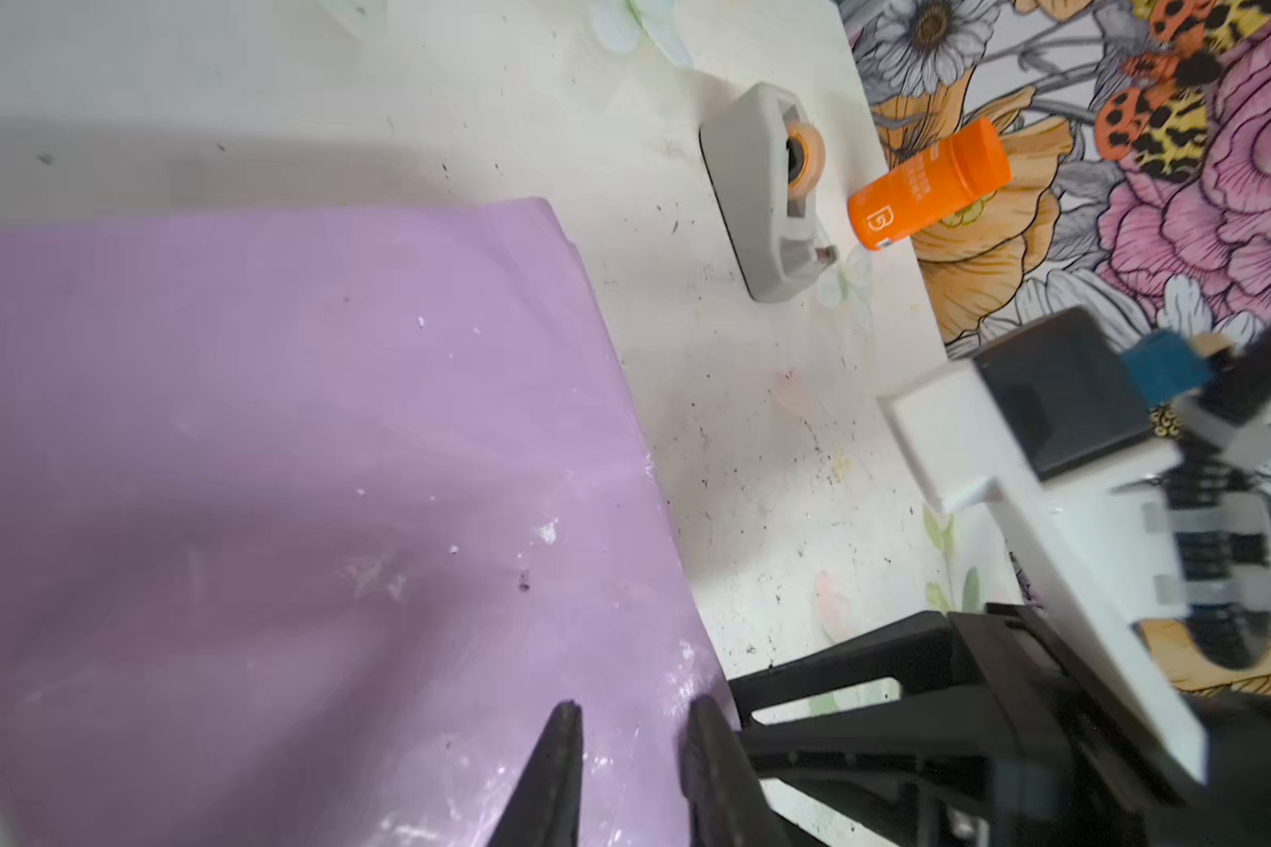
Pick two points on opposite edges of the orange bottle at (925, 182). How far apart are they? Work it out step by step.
Physical span ≈ 5.2 cm
Opposite edges: (912, 157), (945, 217)
Apparent span = sqrt((945 - 912)^2 + (217 - 157)^2) = 68 px
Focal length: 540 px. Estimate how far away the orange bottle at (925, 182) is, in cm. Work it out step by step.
Depth = focal length * physical span / apparent span = 540 * 5.2 / 68 = 41.3 cm
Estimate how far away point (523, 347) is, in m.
0.15
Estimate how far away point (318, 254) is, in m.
0.12
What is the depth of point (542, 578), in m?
0.14
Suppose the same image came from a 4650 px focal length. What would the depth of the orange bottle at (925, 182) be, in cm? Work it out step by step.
Depth = focal length * physical span / apparent span = 4650 * 5.2 / 68 = 355.6 cm
